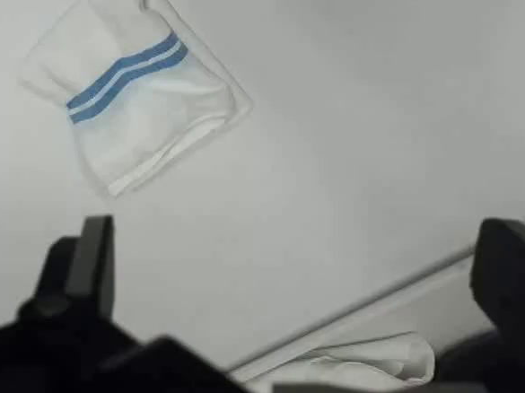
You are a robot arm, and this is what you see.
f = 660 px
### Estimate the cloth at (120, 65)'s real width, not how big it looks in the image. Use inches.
It's about 5.7 inches across.

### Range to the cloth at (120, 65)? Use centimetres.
59.4 centimetres from the camera.

